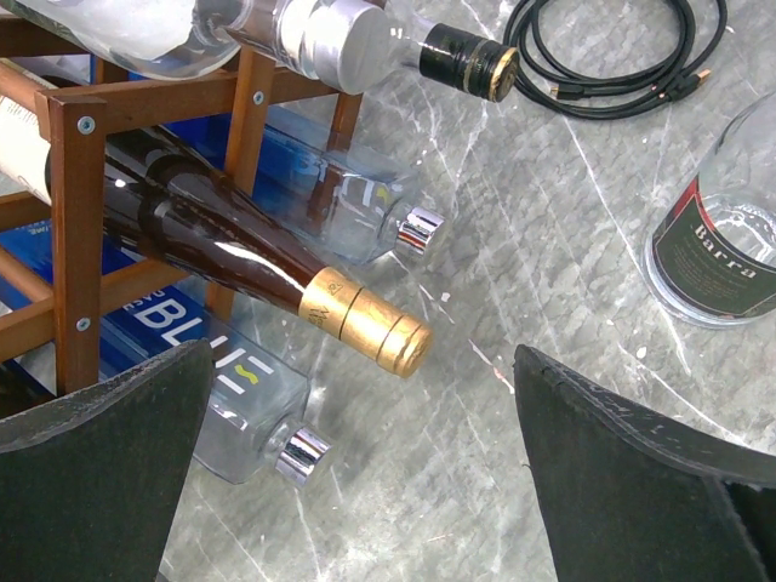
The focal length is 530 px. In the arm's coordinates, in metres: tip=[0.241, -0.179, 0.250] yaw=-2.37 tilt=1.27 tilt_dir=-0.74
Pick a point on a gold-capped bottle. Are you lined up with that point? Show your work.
Gold-capped bottle: at (367, 321)
Where the gripper would land, going straight down: (430, 444)
Error right in the picture ≈ -0.016 m
Error up in the picture ≈ 0.041 m
Picture right, in the arm's axes = (cos(yaw), sin(yaw)) = (cos(-2.37), sin(-2.37)) = (-0.717, -0.697)
Picture up, in the arm's axes = (-sin(yaw), cos(yaw)) = (0.697, -0.717)
Move = error right * picture right + error up * picture up = -0.016 * (-0.717, -0.697) + 0.041 * (0.697, -0.717) = (0.040, -0.018) m
Goal = tip + move = (0.241, -0.179) + (0.040, -0.018) = (0.281, -0.197) m
Length of the move = sqrt(0.040^2 + (-0.018)^2) = 0.044 m
Lined up (within 0.02 m)? 0.044 >= 0.02, so no
